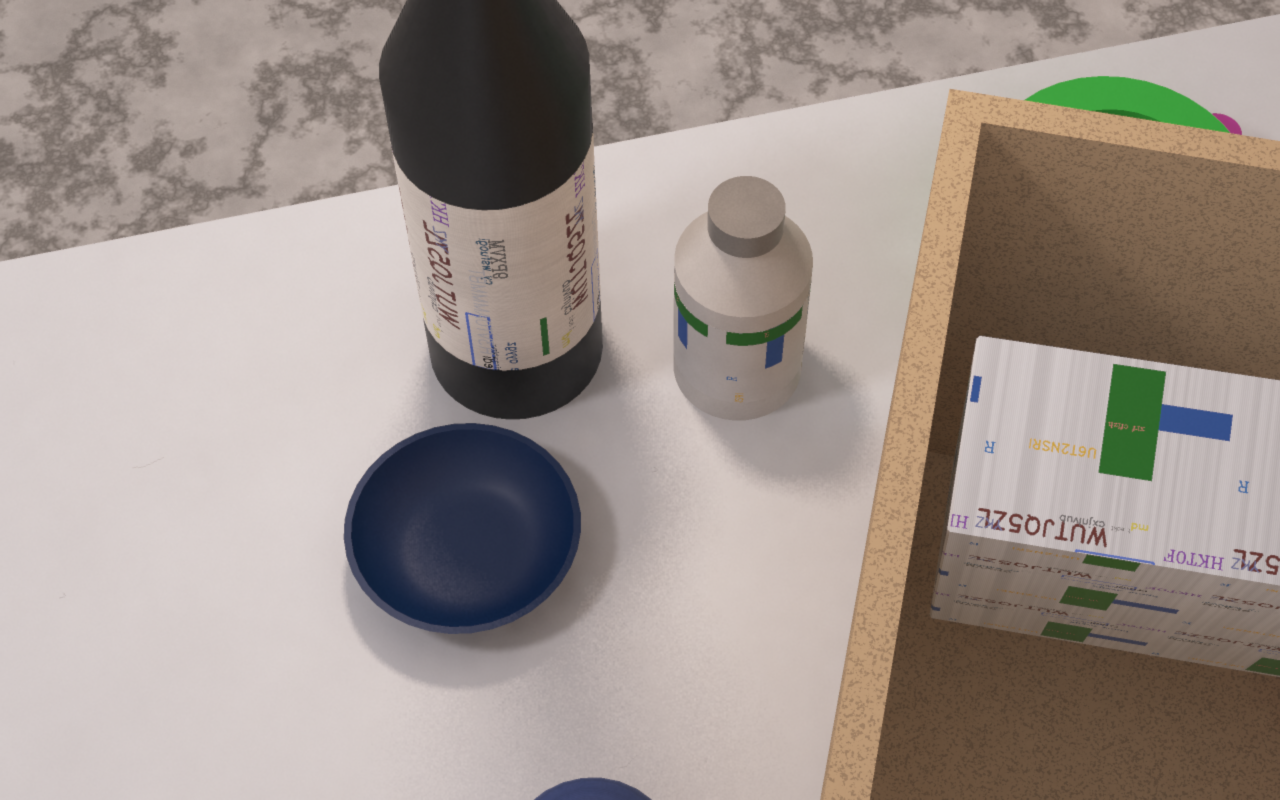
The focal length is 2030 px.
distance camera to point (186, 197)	204.7 cm.
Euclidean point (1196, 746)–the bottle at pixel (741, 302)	24.7 cm.
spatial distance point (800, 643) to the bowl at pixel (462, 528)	14.7 cm.
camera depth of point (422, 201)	75.2 cm.
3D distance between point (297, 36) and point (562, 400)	138.5 cm.
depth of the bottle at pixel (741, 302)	79.7 cm.
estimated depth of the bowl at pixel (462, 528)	83.8 cm.
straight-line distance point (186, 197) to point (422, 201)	135.5 cm.
